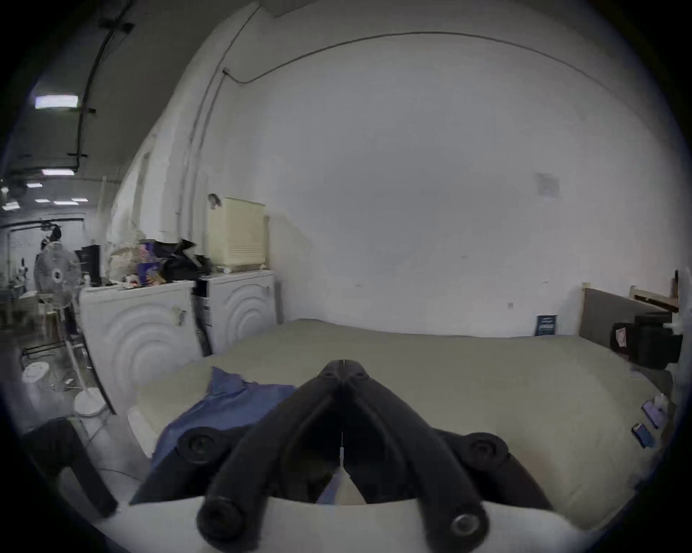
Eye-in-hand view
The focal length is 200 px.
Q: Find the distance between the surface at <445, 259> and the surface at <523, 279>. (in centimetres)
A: about 53.0 centimetres
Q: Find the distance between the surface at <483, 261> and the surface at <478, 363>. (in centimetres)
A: about 60.1 centimetres
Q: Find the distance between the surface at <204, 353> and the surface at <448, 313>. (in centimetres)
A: about 140.0 centimetres
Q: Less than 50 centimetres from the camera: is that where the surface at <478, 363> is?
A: no
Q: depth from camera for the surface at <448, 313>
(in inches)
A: about 44.0 inches
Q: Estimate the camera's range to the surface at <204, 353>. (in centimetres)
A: about 86.9 centimetres
